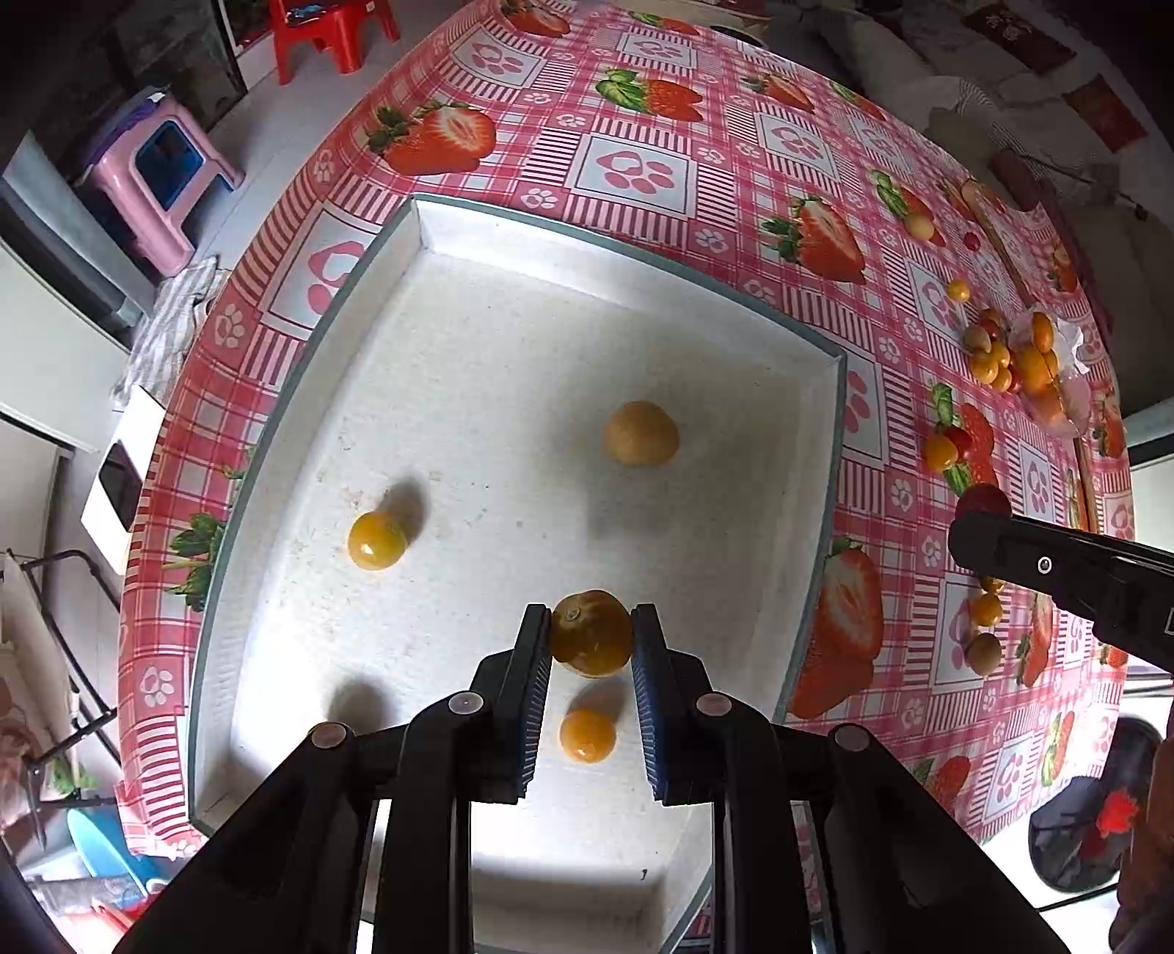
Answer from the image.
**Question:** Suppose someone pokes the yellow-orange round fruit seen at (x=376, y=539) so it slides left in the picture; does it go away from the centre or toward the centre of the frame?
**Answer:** away from the centre

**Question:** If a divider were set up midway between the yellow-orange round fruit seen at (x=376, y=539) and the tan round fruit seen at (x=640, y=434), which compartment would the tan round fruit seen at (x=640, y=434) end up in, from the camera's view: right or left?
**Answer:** right

